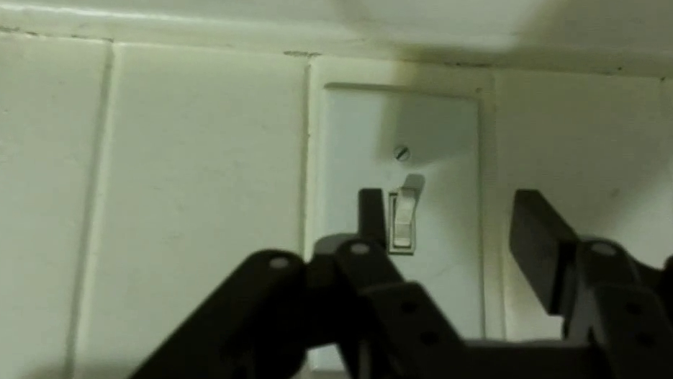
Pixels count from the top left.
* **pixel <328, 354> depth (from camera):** 8 inches
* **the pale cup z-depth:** not in view
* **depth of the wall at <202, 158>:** 9 inches
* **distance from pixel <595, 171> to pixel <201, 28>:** 7 inches
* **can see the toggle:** yes
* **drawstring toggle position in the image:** not found
